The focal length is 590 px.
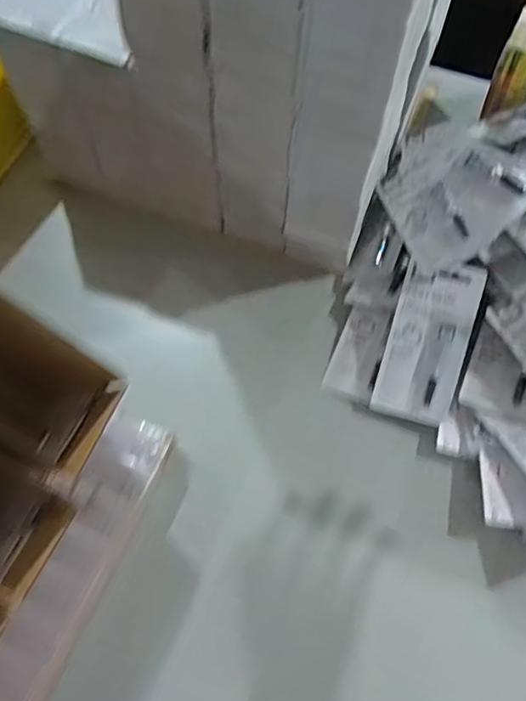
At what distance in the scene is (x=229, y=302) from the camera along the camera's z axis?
0.689 meters

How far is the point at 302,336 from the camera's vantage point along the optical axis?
2.175 ft

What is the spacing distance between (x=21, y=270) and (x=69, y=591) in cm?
38.6

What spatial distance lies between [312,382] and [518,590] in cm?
28.7

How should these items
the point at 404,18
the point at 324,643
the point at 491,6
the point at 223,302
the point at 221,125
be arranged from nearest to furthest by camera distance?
the point at 404,18, the point at 324,643, the point at 221,125, the point at 223,302, the point at 491,6

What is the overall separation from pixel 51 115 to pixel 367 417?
0.464 metres

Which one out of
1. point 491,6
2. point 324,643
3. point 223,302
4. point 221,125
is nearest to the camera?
point 324,643

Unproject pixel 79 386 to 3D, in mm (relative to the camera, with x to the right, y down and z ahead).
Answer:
(-178, 36, 573)

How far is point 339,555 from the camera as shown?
551mm

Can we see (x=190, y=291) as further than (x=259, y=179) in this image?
Yes

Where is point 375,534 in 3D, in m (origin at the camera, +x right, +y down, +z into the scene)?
(0.110, 0.181, 0.557)

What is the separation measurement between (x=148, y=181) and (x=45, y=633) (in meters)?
0.485

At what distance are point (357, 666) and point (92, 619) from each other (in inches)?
9.85

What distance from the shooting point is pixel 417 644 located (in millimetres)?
524

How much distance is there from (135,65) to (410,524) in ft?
1.638

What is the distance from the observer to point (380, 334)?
0.629 metres

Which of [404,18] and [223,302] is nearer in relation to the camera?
[404,18]

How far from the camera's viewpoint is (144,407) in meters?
0.608

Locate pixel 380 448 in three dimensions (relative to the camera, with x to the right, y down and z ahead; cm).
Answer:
(12.1, 10.1, 59.6)

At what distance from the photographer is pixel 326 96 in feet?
1.664

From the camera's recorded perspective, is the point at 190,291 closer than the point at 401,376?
No

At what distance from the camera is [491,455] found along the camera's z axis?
1.851 feet

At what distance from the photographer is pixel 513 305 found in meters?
0.570
